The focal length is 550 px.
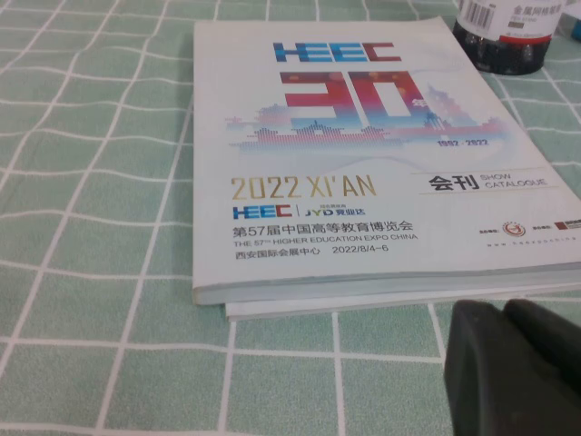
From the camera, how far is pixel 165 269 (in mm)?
289

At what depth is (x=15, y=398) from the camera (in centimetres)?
23.2

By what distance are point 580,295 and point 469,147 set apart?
114mm

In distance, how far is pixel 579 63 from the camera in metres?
0.491

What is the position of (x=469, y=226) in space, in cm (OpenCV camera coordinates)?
(10.0, 0.1, 29.9)

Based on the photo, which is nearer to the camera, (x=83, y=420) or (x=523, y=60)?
(x=83, y=420)

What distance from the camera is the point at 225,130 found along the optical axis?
0.357m

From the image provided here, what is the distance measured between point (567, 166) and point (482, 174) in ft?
0.265

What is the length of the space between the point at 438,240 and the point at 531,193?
0.074m

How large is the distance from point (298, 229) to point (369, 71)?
0.189 m

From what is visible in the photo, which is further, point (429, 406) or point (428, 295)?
point (428, 295)

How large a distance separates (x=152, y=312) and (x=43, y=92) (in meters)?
0.235

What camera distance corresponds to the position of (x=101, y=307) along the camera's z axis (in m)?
0.269

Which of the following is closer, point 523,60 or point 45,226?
point 45,226

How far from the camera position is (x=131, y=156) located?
1.180 feet

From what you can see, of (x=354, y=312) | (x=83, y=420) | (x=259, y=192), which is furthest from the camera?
(x=259, y=192)

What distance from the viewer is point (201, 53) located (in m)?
0.436

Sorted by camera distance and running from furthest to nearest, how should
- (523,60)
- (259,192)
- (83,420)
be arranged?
1. (523,60)
2. (259,192)
3. (83,420)

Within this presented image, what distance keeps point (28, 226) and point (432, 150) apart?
0.245m

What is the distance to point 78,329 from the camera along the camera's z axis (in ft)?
0.850

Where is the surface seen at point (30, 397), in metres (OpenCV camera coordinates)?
(-0.107, 0.073, 0.233)

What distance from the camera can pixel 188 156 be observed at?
0.363 m

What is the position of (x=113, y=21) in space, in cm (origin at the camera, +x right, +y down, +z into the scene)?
(-15.9, -18.9, 51.4)
